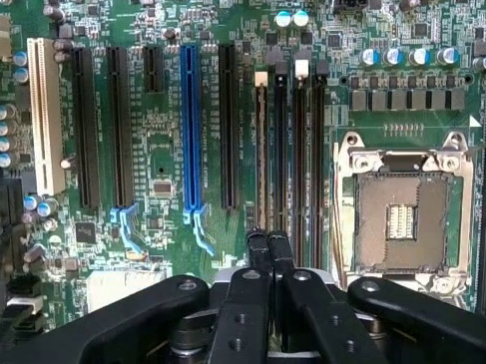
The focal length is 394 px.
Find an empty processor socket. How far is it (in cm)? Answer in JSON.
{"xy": [401, 211], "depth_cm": 21.8}
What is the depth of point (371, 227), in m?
0.22
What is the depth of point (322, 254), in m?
0.22
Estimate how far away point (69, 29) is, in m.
0.22
